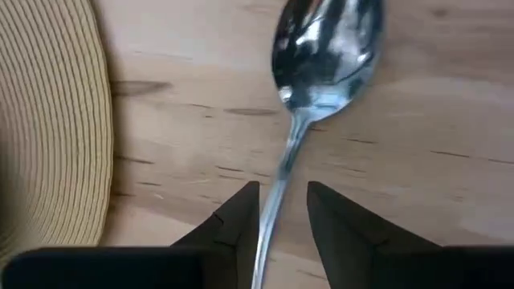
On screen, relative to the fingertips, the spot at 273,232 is lower.
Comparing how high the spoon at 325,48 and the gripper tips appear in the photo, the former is higher.
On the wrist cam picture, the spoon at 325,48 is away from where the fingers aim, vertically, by 56 mm up.
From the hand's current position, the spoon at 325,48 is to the right.
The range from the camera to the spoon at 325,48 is 100 mm.
